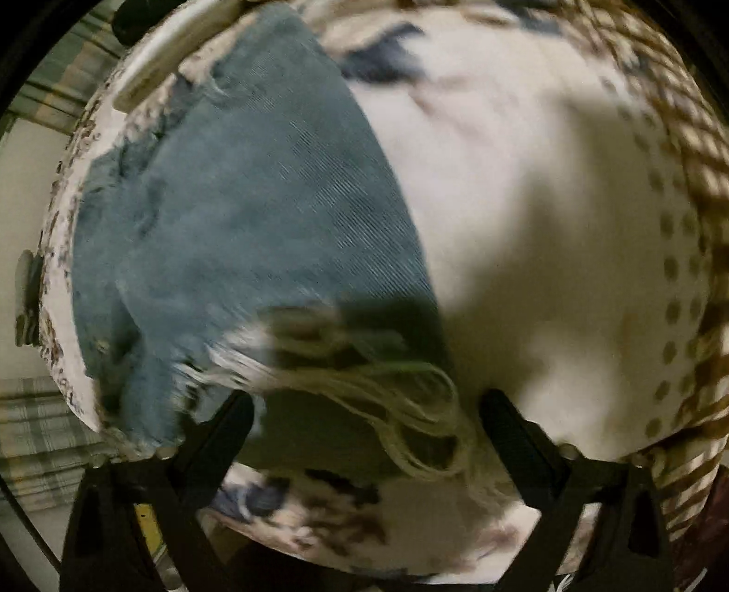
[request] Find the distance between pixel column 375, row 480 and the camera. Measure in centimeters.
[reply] 11.0 centimeters
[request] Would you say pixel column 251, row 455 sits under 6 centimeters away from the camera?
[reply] No
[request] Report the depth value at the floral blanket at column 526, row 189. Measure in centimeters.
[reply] 8.9 centimeters
